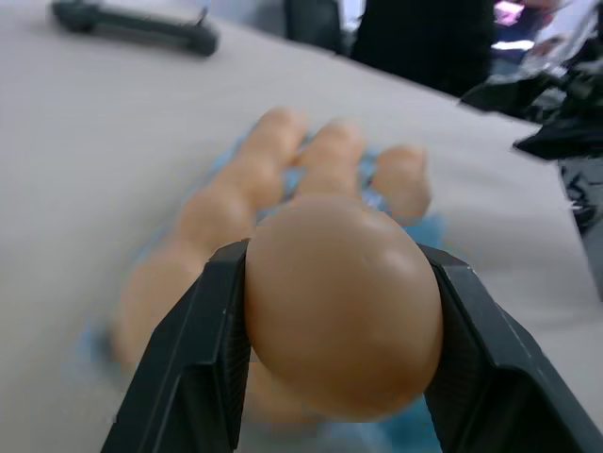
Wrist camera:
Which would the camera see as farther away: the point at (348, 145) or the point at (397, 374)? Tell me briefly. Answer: The point at (348, 145), by depth.
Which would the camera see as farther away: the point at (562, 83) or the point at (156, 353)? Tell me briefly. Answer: The point at (562, 83), by depth.
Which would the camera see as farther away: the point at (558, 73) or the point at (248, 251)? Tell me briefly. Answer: The point at (558, 73), by depth.
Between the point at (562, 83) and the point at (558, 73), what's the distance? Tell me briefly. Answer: Close to 0.9 cm.
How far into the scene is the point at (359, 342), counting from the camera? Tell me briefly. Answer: Somewhere near 6.6 cm.
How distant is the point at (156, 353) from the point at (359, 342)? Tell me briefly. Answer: Roughly 3.5 cm.
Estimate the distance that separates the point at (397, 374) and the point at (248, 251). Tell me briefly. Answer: About 3.9 cm apart.
